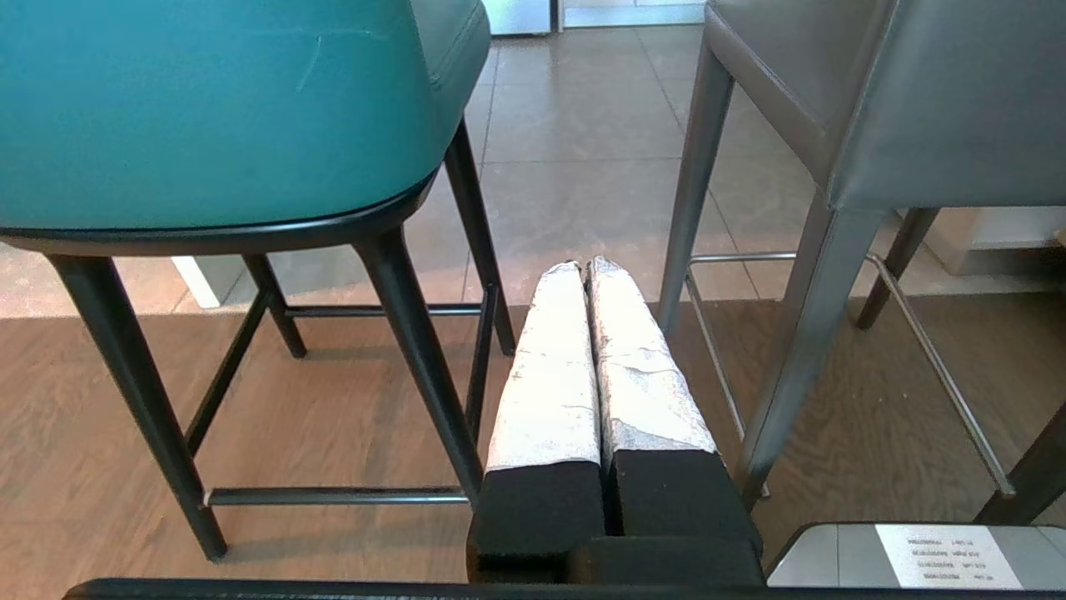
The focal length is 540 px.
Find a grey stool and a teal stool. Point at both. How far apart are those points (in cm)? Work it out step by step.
Grey stool: at (942, 100), depth ~ 33.9 cm
Teal stool: at (209, 108), depth ~ 29.8 cm
Gap across the image ~ 44.0 cm
Depth gap = 33.9 - 29.8 = 4.1 cm
Total distance = sqrt(gap across the image**2 + depth gap**2) = sqrt(44.0**2 + 4.1**2) = 44.2 cm
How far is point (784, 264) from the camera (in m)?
1.167
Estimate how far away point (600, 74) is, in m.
1.995
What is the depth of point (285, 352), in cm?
102.6
